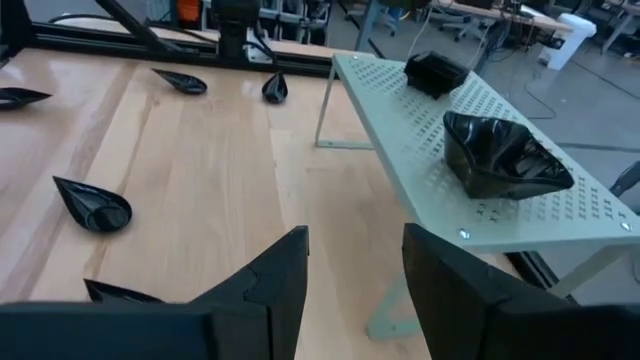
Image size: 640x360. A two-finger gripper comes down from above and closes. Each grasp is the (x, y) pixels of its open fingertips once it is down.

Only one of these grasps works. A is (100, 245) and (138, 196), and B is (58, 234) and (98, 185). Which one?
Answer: B

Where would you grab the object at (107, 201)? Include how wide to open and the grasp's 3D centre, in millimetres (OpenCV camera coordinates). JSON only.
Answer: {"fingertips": [[51, 214], [141, 198]], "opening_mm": 86, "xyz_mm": [-249, 26, 360]}

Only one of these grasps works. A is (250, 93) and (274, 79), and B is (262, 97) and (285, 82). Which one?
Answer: B

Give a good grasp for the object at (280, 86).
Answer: [[259, 85], [292, 94]]

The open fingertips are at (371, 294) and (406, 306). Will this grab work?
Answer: Yes

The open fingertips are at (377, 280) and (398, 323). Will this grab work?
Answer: Yes

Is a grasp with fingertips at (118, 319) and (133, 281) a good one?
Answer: Yes

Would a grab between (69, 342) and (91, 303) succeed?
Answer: No

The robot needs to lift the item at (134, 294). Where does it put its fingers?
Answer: [[107, 318], [127, 283]]

